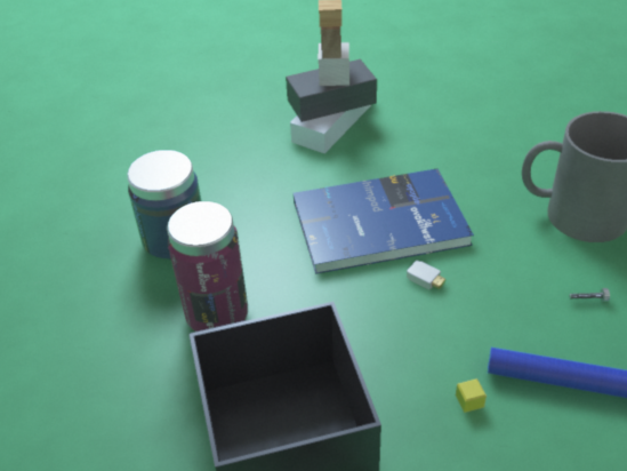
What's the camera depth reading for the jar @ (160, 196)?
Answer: Approximately 79.2 cm.
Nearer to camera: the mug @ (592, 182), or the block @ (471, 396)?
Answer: The block.
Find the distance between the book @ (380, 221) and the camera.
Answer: Approximately 86.7 cm.
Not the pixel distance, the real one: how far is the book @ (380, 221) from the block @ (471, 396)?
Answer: Approximately 24.6 cm.
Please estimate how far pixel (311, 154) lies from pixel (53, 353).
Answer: Approximately 40.2 cm.
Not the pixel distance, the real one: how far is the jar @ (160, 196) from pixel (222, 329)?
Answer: Approximately 18.8 cm.
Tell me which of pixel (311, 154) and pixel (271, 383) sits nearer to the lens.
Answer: Pixel (271, 383).
